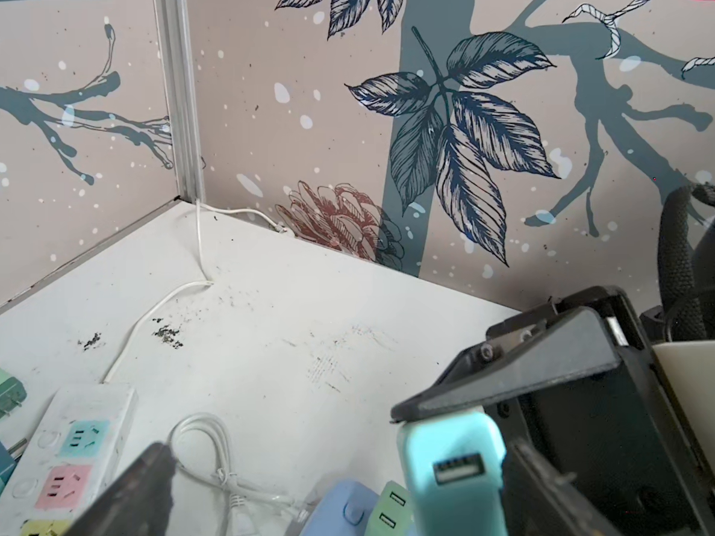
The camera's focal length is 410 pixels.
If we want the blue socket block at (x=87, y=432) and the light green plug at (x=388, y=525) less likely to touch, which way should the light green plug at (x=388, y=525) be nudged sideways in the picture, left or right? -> right
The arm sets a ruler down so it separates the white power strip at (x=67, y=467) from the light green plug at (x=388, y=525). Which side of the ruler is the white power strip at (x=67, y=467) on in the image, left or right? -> left
